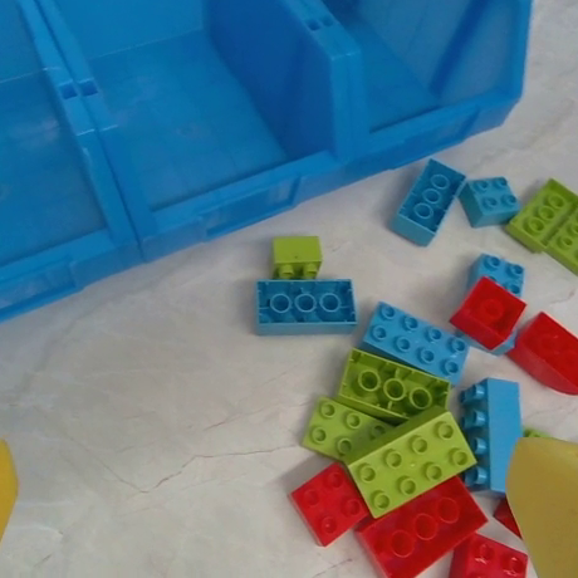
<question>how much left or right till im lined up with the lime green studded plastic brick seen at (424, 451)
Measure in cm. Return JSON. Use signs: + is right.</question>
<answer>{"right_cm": 8.9}</answer>
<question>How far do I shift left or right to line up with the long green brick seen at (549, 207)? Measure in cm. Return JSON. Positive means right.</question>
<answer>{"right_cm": 22.7}</answer>
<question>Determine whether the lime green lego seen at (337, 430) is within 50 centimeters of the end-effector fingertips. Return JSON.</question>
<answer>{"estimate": true}</answer>
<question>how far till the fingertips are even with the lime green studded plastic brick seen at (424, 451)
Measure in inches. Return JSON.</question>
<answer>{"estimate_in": 5.0}</answer>
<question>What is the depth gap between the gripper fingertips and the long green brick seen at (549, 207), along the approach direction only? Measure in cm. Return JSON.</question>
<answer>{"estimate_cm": 29.6}</answer>
